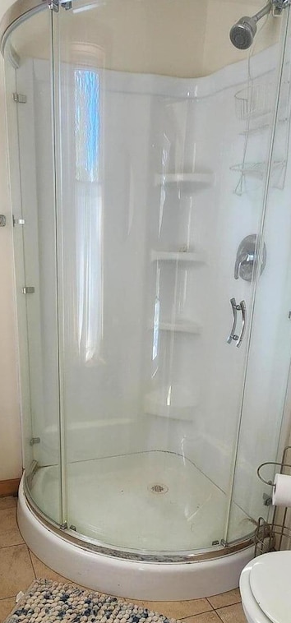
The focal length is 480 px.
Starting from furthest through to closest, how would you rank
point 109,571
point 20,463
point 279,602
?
point 20,463 > point 109,571 > point 279,602

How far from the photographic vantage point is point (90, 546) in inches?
66.6

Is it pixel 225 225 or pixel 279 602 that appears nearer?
pixel 279 602

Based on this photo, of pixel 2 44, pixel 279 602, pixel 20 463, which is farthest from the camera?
pixel 20 463

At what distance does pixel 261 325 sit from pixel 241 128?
77 cm

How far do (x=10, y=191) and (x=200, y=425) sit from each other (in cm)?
136

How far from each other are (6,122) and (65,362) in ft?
3.26

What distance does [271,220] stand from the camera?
182 centimetres

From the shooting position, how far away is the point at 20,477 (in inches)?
91.6

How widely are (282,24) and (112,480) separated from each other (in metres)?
1.82

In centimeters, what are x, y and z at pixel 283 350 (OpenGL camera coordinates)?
(52, -16, -184)

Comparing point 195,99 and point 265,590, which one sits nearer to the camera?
point 265,590

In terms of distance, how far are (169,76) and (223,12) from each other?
46cm

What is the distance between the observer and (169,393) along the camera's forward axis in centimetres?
243

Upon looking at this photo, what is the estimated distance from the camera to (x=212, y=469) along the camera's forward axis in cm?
218

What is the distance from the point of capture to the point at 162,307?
2.38 metres

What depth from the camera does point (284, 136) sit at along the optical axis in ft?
5.81

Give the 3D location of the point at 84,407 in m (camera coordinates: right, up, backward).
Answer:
(-0.29, -0.46, -2.21)

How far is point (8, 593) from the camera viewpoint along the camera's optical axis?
5.32 feet

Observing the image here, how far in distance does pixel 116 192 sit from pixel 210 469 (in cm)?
132

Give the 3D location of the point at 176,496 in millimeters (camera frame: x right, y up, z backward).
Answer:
(141, -844, -2094)

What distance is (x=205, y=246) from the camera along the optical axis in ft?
7.39

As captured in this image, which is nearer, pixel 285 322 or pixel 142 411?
pixel 285 322
